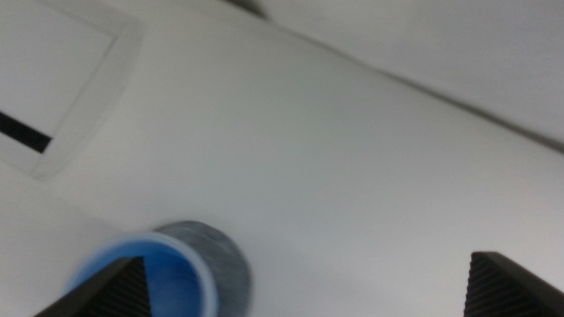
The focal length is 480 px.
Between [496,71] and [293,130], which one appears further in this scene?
[293,130]

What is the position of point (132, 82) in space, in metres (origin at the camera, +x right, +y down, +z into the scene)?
(-0.111, -0.056, 0.354)

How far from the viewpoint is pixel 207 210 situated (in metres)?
0.32

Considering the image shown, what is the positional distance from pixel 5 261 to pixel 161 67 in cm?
16.6

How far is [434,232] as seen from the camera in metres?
0.30

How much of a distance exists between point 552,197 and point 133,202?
0.892ft

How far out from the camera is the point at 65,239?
32.4 cm

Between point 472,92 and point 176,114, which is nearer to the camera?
point 472,92

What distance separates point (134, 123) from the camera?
0.34 meters

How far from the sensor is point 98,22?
0.37 m

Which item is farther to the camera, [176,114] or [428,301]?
[176,114]

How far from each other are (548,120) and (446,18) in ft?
0.33

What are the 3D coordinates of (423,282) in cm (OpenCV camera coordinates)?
(8.6, 7.6, 29.1)

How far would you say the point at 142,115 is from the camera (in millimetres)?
339

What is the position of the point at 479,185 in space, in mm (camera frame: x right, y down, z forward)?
(126, 17, 304)

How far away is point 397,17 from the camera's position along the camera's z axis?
0.27 meters

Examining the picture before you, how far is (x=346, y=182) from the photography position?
0.31m

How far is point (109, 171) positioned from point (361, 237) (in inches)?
6.97

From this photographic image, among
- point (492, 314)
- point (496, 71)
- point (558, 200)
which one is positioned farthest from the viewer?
point (558, 200)

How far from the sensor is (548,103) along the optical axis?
276mm

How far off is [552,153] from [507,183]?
0.04m

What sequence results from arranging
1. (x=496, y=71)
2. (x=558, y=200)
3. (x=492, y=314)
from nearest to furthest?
1. (x=492, y=314)
2. (x=496, y=71)
3. (x=558, y=200)

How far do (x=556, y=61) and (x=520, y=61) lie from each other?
1.9 centimetres
